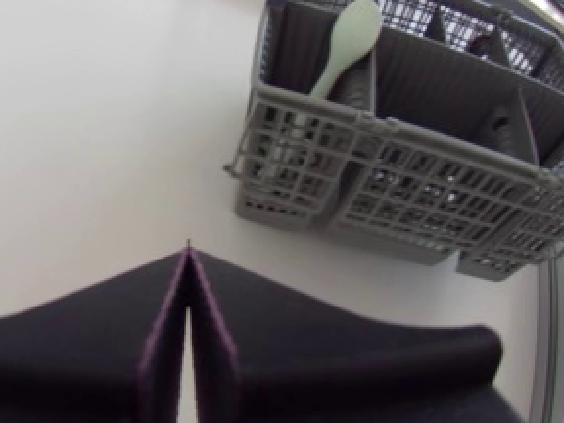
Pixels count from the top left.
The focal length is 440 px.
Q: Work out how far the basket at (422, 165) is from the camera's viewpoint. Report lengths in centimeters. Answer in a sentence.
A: The basket at (422, 165) sits 23.5 centimeters from the camera.
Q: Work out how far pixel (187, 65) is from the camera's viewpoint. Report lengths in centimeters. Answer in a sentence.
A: Pixel (187, 65) sits 34.5 centimeters from the camera.
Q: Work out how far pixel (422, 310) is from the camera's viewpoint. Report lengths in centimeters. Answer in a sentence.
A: Pixel (422, 310) sits 30.9 centimeters from the camera.
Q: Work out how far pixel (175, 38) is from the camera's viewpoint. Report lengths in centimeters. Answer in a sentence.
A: Pixel (175, 38) sits 35.9 centimeters from the camera.
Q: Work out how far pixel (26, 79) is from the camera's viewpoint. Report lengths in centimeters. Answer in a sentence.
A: Pixel (26, 79) sits 27.4 centimeters from the camera.
